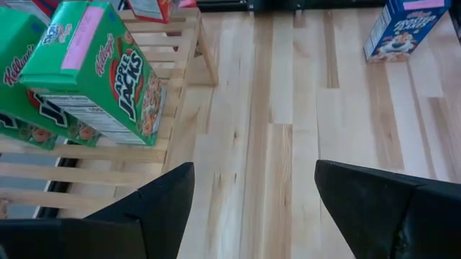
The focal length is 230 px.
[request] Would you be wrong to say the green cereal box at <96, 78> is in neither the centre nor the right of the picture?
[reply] no
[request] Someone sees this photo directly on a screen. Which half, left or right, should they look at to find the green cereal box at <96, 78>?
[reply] left
